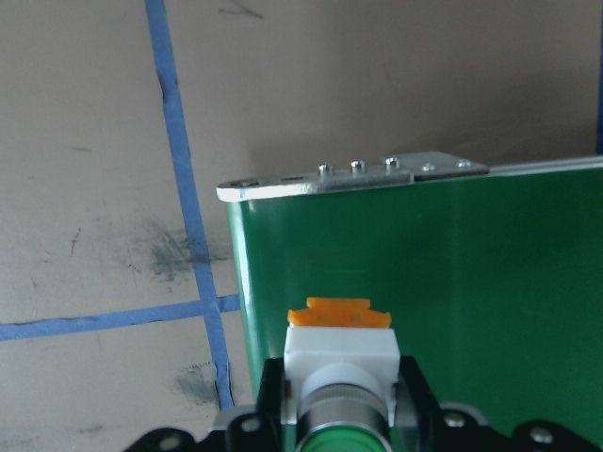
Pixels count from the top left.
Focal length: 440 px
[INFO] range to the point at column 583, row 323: 20.1cm.
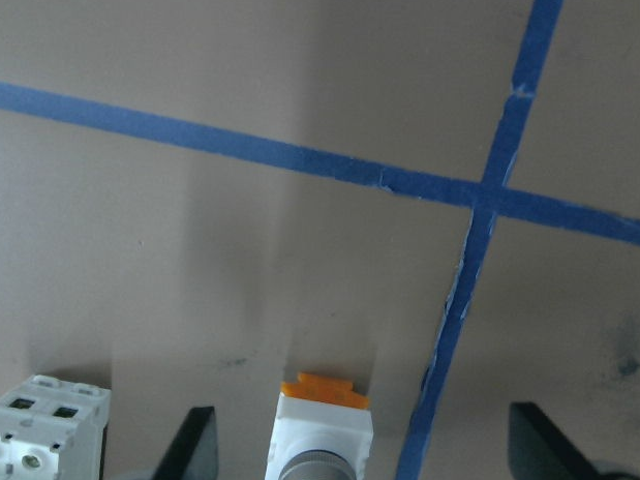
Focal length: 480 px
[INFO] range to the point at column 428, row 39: 17.0cm.
